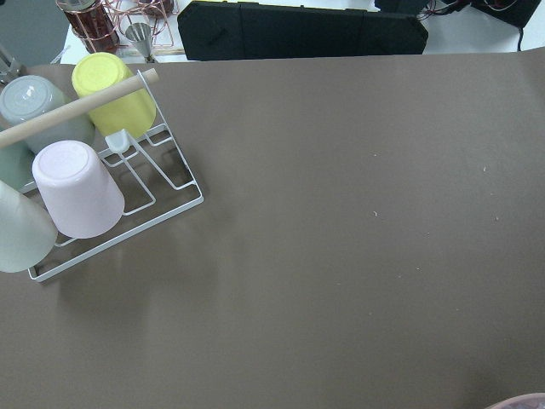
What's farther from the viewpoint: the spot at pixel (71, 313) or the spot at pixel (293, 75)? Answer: The spot at pixel (293, 75).
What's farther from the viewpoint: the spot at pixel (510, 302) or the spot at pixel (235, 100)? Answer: The spot at pixel (235, 100).
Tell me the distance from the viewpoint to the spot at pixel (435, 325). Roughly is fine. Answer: About 46 cm.
